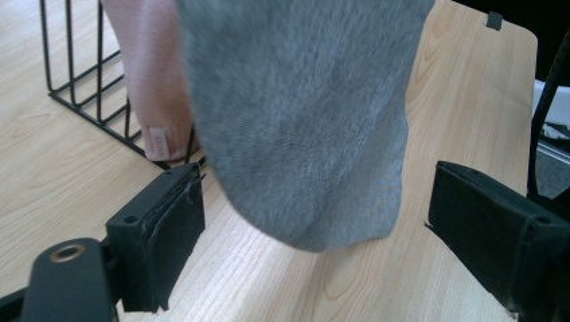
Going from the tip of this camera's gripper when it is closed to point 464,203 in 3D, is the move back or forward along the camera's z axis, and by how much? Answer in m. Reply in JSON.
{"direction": "back", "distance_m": 0.030}

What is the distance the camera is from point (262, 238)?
0.219 meters

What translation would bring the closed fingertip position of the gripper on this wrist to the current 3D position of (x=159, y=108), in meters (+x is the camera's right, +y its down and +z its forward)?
(-0.094, -0.042, 0.081)

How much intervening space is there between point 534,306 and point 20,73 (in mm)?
393

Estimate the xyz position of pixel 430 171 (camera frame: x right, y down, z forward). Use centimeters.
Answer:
(13.7, 1.0, 27.0)

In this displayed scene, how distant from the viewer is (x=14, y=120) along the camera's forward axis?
9.79 inches

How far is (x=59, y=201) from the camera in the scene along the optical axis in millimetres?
216

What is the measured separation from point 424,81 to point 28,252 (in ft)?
1.300

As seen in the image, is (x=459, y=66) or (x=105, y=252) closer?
(x=105, y=252)

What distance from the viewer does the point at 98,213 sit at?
21.4 centimetres

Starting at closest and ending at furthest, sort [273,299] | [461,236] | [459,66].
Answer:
[461,236] → [273,299] → [459,66]

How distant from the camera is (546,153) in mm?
1109

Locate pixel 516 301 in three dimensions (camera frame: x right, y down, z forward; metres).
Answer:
(0.054, 0.033, 0.067)

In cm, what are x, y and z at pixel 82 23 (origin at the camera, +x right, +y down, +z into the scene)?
(-22.7, -15.5, 32.6)

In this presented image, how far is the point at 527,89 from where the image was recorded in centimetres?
35.3

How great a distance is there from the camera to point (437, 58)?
0.365 metres

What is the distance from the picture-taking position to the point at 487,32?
0.413 meters

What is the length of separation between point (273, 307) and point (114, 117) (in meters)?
0.212

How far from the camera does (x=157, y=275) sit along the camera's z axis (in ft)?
0.225

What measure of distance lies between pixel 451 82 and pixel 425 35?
9.2cm

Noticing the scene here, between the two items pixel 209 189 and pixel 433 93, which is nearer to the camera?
pixel 209 189

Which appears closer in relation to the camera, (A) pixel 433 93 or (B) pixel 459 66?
(A) pixel 433 93

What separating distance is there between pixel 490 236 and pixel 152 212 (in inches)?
3.31

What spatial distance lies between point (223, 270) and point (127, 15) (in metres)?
0.170

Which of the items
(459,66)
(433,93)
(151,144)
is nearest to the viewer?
(151,144)

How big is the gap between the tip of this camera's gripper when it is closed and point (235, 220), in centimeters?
12.8

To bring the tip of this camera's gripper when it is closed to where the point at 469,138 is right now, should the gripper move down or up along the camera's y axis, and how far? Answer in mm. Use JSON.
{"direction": "up", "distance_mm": 29}
